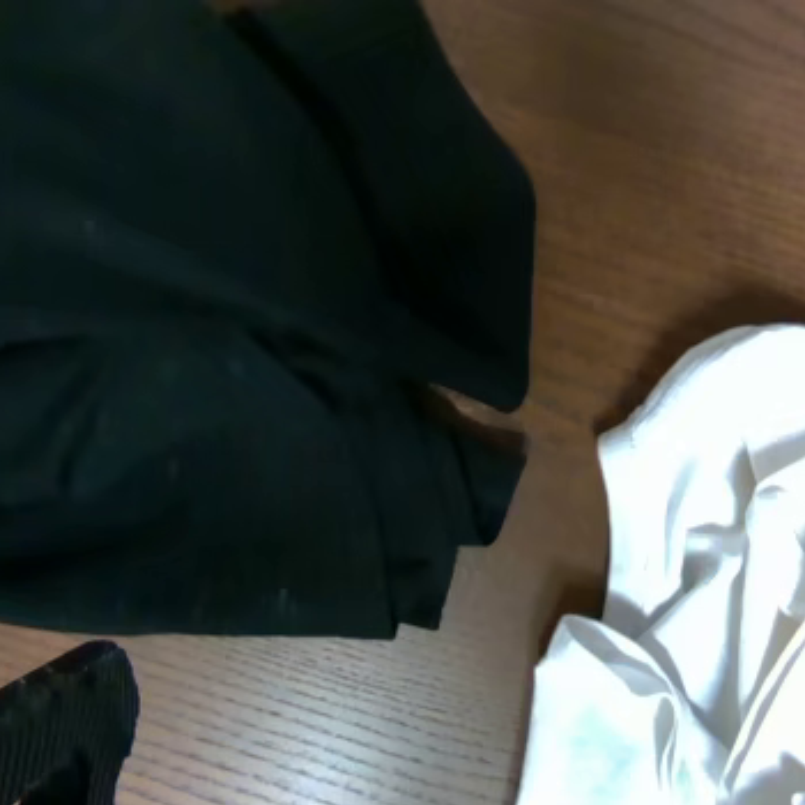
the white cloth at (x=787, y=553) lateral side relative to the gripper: right
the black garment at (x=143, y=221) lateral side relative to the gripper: left
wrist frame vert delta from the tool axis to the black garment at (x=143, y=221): 2.1 cm up
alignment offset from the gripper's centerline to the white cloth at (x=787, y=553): 11.7 cm right; 10.4 cm down
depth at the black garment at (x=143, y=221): 24.7 cm
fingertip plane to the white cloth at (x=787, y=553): 16.7 cm
